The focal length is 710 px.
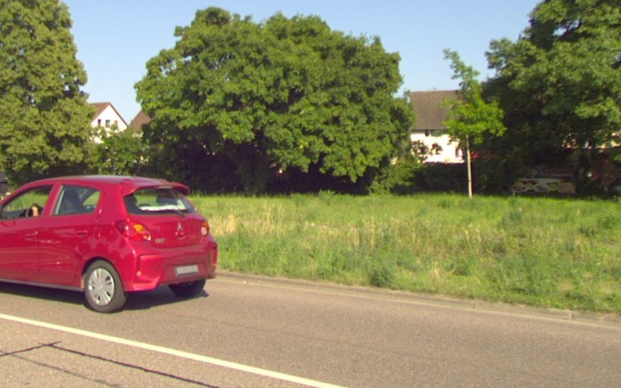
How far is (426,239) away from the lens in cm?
1294

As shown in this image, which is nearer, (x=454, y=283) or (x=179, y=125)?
(x=454, y=283)

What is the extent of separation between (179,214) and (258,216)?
2.72 feet

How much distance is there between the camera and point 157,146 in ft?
139

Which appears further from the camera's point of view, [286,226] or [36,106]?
[36,106]

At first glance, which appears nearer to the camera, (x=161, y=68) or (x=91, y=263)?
(x=91, y=263)

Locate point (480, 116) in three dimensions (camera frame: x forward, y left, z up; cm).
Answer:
(3503, -773, 354)

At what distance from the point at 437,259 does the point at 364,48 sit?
27.8 metres

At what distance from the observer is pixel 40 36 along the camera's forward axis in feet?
147

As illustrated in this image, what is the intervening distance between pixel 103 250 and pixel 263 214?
1.72m

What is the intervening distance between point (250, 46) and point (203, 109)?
4.03 meters

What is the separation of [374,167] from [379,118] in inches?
97.7

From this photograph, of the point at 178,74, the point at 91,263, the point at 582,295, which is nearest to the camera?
the point at 91,263

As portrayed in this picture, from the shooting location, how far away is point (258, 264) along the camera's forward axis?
6.96 m

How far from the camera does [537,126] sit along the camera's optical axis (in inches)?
1627

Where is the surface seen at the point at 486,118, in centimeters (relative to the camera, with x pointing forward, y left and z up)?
(3528, -803, 346)

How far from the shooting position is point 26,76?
4476 centimetres

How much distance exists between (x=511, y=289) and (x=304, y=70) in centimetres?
2751

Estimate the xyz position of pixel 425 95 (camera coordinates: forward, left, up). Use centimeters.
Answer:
(8217, -1236, 1070)

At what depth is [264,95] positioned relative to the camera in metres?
34.4

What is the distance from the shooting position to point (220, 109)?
3536cm

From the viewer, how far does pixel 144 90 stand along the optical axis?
129 ft

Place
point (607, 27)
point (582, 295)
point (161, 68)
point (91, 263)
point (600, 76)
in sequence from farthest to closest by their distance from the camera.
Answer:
point (161, 68), point (607, 27), point (600, 76), point (582, 295), point (91, 263)
